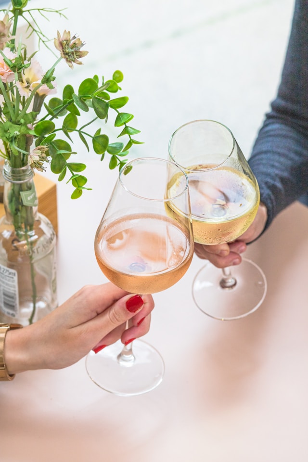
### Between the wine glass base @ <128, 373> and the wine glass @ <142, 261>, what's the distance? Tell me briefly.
I'd say 0.173 m.

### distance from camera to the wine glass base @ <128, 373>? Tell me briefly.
0.905 m or so.

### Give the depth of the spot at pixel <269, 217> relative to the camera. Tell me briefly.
Close to 1.018 m.

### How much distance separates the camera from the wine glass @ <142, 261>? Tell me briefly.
Roughly 0.777 m from the viewpoint.

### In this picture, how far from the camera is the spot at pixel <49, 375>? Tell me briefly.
Estimated at 0.872 m.

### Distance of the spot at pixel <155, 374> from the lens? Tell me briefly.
The camera is 0.884 m from the spot at pixel <155, 374>.

